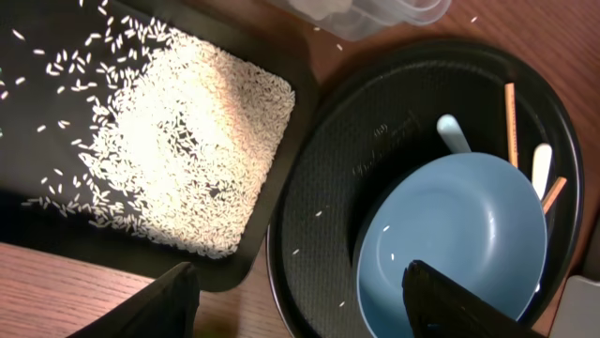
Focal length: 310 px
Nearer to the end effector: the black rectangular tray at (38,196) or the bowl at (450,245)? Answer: black rectangular tray
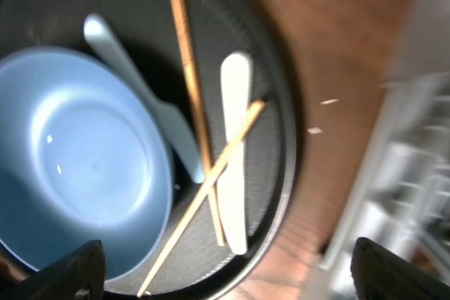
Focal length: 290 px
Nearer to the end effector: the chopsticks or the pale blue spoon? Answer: chopsticks
